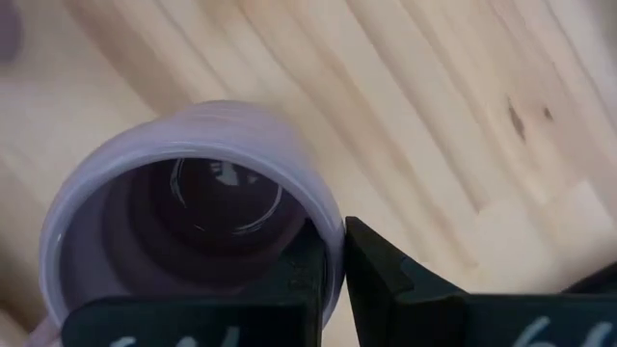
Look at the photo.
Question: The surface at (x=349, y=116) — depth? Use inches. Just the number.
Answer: 8.2

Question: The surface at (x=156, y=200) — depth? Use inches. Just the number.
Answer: 5.6

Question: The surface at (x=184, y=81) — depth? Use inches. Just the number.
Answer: 8.1

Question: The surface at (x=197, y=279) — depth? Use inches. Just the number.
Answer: 5.3

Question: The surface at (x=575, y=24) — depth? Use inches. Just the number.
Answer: 7.5

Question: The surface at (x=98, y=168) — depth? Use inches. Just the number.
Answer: 3.3

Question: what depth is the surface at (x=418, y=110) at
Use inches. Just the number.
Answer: 8.1

